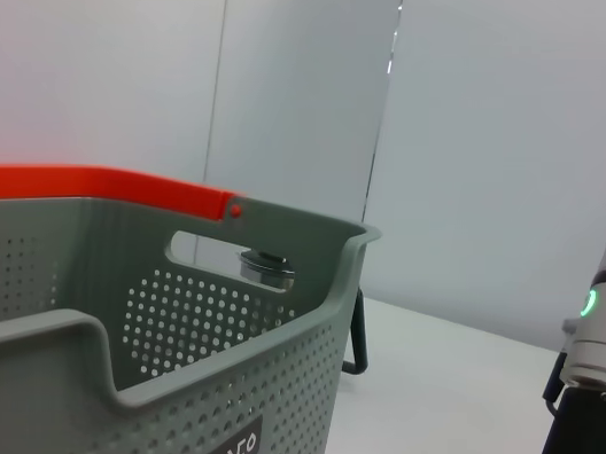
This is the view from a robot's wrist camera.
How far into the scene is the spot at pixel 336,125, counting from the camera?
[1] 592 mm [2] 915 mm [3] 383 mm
[2] 915 mm
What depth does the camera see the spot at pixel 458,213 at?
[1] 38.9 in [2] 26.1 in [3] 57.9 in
[1] 38.9 in
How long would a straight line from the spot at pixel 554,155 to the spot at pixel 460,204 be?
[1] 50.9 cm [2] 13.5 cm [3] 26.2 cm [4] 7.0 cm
[2] 13.5 cm
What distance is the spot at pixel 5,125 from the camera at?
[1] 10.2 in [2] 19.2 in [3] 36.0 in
[2] 19.2 in
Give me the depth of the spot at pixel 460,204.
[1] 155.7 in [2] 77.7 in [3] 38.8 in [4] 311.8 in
[3] 38.8 in
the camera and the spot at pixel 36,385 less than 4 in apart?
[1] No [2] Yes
[1] No
